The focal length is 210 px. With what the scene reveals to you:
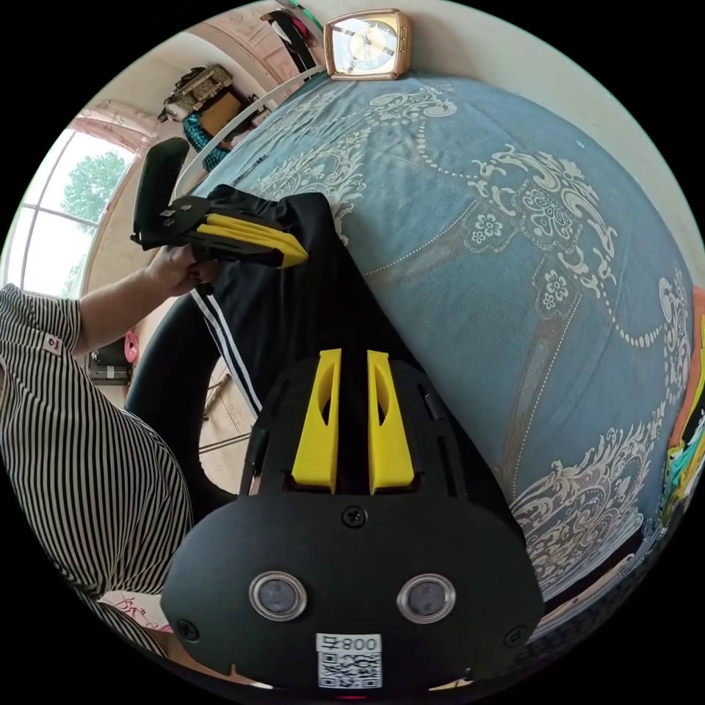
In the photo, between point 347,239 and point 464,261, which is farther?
point 347,239

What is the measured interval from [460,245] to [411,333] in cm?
14.9

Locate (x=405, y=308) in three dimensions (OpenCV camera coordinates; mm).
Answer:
(68, -69, 274)

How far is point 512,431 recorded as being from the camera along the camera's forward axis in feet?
0.698

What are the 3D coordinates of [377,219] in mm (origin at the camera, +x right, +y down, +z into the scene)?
(37, -228, 295)

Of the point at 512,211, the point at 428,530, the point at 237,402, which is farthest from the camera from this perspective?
the point at 237,402

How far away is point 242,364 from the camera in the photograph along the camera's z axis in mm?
341

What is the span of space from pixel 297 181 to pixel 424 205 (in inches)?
12.25

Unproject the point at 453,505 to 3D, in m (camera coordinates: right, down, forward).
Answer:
(0.028, 0.042, 0.047)

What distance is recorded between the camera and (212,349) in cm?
46.8

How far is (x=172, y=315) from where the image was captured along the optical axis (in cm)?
39.9

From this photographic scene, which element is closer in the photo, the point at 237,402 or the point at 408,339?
the point at 408,339

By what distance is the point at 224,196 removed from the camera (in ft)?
1.219

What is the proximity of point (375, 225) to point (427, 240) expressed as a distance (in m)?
0.091

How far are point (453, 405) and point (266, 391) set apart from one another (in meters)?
0.283

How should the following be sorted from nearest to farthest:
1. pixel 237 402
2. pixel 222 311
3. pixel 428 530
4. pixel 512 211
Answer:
pixel 428 530 < pixel 512 211 < pixel 222 311 < pixel 237 402

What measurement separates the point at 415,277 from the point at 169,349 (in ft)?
1.832

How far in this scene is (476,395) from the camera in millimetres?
234

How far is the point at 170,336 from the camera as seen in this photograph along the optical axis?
1.272ft

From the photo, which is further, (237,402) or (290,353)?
(237,402)

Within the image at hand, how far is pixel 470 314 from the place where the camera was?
24.3 centimetres

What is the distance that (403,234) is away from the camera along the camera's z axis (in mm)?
279

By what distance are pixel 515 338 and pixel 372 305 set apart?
0.202 meters
